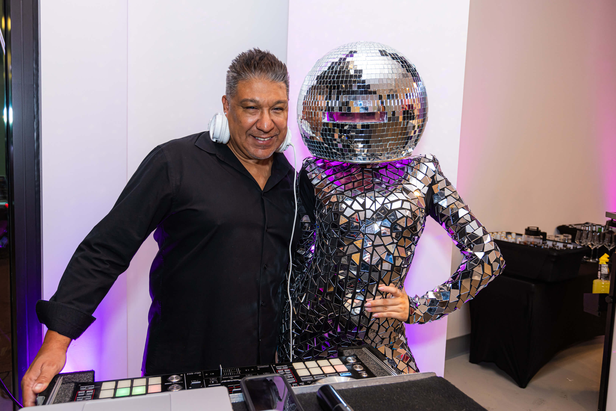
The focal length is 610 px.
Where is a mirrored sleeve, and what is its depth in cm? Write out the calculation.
Location: (468, 246)
Edge pixels: (433, 156), (457, 308)
Apparent span = √((457 - 433)² + (308 - 156)²) = 154 px
Physical span ≈ 34.2 cm
Depth = focal length × physical span / apparent span = 610 × 34.2 / 154 = 135.5 cm
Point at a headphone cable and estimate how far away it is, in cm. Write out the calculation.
Location: (292, 259)
Edge pixels: (290, 358), (294, 146)
Apparent span = √((294 - 290)² + (358 - 146)²) = 212 px
Physical span ≈ 50.4 cm
Depth = focal length × physical span / apparent span = 610 × 50.4 / 212 = 145.0 cm
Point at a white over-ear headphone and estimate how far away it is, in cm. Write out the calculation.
Location: (223, 132)
Edge pixels: (207, 126), (290, 143)
Apparent span = √((290 - 207)² + (143 - 126)²) = 85 px
Physical span ≈ 19.9 cm
Depth = focal length × physical span / apparent span = 610 × 19.9 / 85 = 142.8 cm
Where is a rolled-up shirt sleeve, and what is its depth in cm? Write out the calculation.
Location: (110, 248)
Edge pixels: (53, 329), (167, 159)
Apparent span = √((167 - 53)² + (329 - 159)²) = 205 px
Physical span ≈ 43.6 cm
Depth = focal length × physical span / apparent span = 610 × 43.6 / 205 = 129.7 cm
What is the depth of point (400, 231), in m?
1.315
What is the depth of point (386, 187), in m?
1.328
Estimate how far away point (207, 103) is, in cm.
189.5
